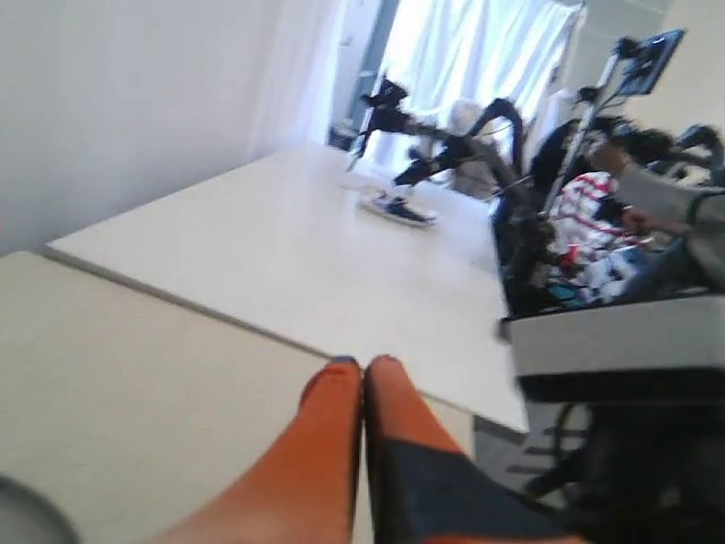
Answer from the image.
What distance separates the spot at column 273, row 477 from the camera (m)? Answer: 0.072 m
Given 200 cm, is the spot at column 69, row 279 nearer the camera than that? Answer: Yep
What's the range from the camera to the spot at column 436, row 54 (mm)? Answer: 2926 mm
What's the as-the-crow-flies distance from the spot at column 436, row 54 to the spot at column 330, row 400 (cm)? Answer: 303.9 cm
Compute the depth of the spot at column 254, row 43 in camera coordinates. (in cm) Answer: 122.3 cm
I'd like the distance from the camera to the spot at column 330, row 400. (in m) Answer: 0.094 m
